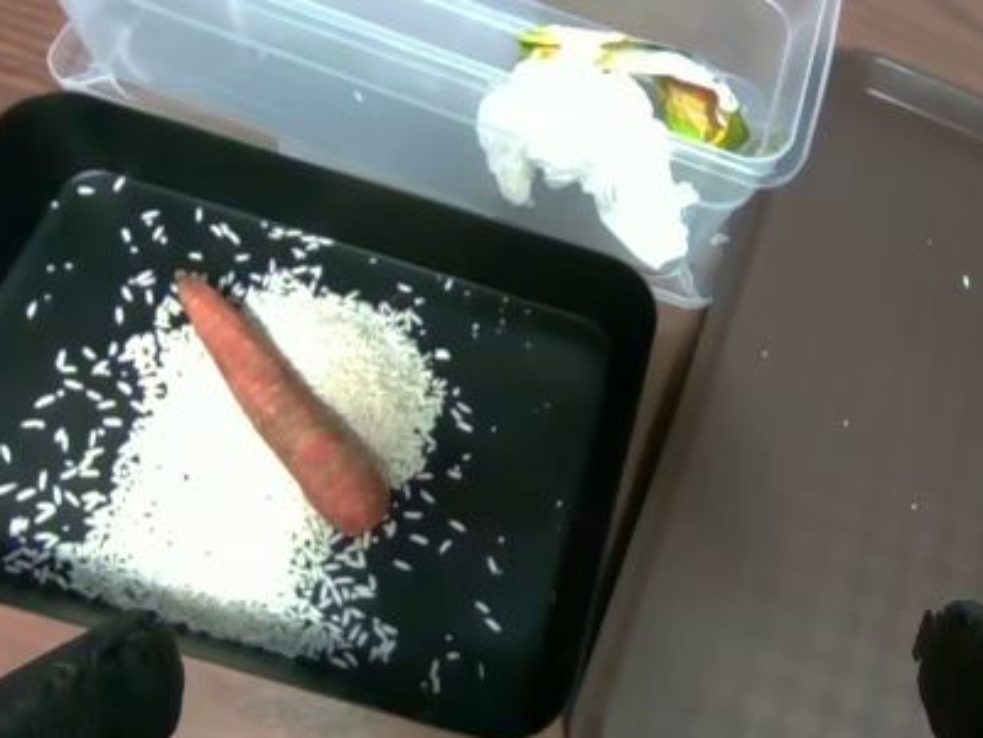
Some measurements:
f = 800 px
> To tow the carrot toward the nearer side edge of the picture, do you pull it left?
yes
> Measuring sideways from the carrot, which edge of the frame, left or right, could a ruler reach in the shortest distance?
left
